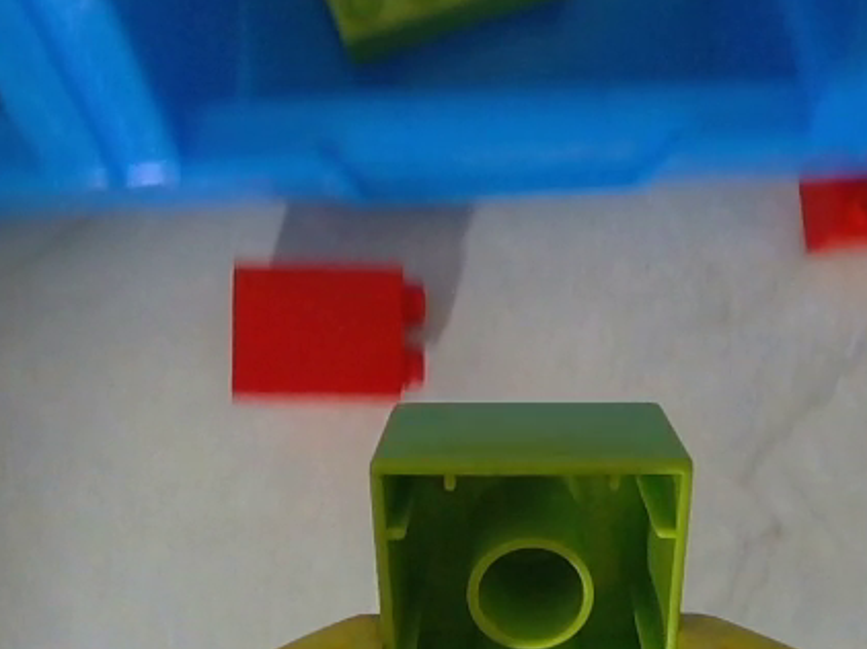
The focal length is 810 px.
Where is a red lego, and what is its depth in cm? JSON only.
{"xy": [323, 329], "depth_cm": 18.4}
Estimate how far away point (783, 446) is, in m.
0.227
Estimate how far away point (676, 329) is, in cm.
22.4
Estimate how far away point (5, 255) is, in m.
0.207
